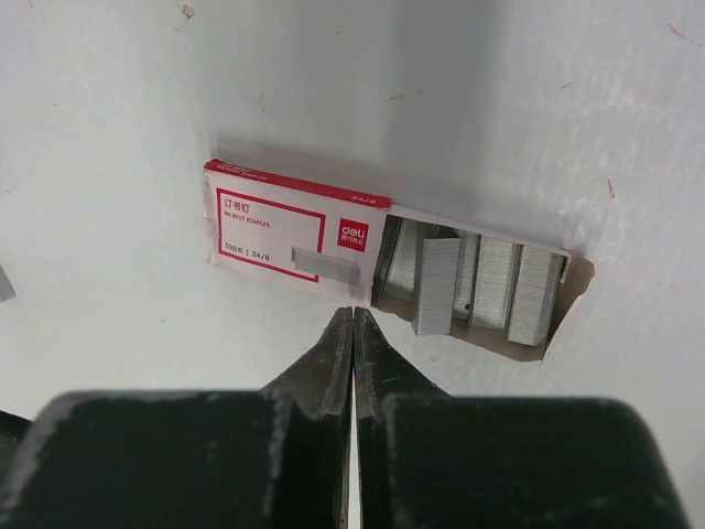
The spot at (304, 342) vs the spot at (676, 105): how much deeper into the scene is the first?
72 mm, approximately.
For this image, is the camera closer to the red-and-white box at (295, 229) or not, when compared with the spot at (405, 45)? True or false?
False
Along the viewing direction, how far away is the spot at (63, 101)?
Depth: 166 mm.
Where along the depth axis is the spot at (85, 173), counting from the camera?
178 mm from the camera.
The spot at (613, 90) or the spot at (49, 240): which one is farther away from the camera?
The spot at (49, 240) is the farther one.
